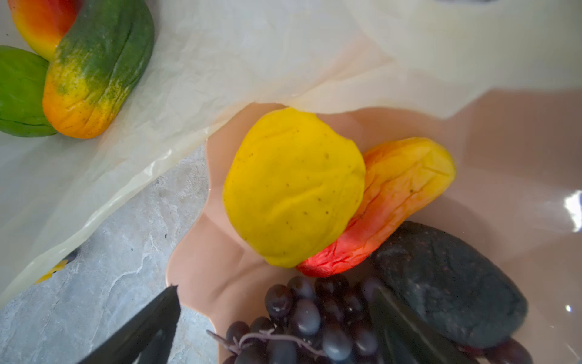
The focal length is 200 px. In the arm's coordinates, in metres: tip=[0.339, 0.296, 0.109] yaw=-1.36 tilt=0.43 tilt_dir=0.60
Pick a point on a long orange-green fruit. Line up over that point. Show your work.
Long orange-green fruit: pixel (98, 65)
Going straight down, the gripper lands at: (291, 234)
Gap right in the image ≈ -0.145 m
Gap up in the image ≈ 0.130 m
Image right, in the arm's axes = (cos(yaw), sin(yaw)) = (cos(-1.36), sin(-1.36)) = (0.209, -0.978)
Image up, in the arm's axes = (-sin(yaw), cos(yaw)) = (0.978, 0.209)
Move = gap right × image right + gap up × image up = -0.145 × (0.209, -0.978) + 0.130 × (0.978, 0.209) = (0.097, 0.169) m
Target = tip + move = (0.339, 0.296) + (0.097, 0.169) = (0.436, 0.465) m
Distance to move = √(0.097² + 0.169²) = 0.195 m
Lined up to begin with (within 0.02 m)? 0.195 ≥ 0.02, so no
